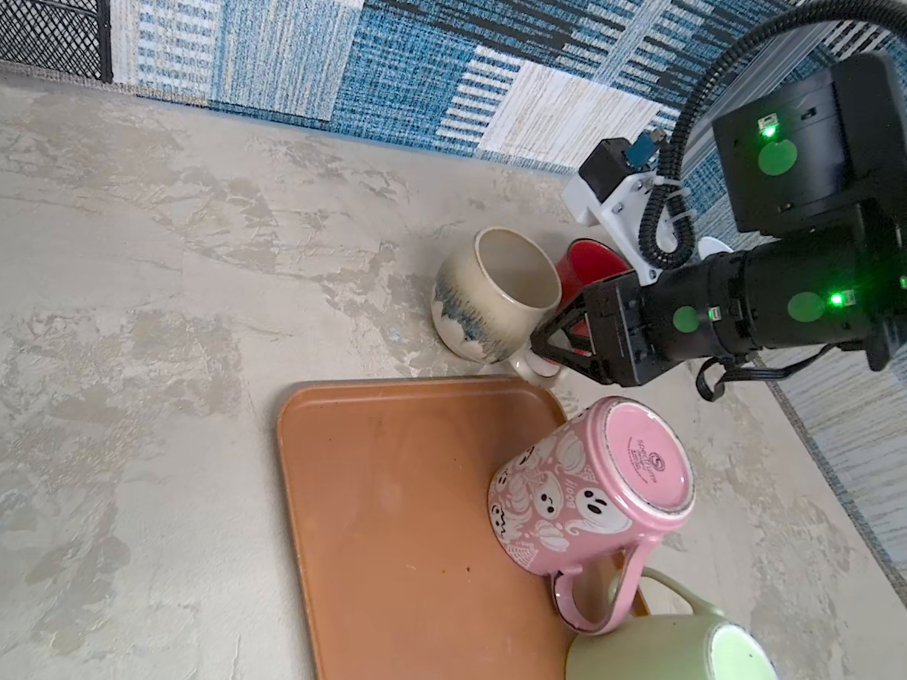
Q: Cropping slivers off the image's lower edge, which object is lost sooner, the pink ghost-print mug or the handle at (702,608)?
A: the handle
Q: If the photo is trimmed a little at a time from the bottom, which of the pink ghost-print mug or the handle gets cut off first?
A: the handle
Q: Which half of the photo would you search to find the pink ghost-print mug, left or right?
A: right
